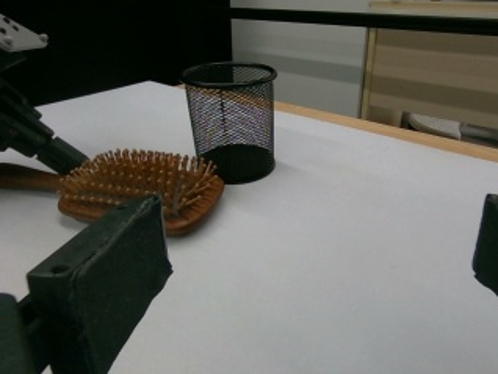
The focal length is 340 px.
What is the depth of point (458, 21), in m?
0.947
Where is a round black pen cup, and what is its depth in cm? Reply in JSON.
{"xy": [230, 121], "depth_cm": 30.5}
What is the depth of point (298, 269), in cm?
23.2
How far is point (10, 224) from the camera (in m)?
0.276
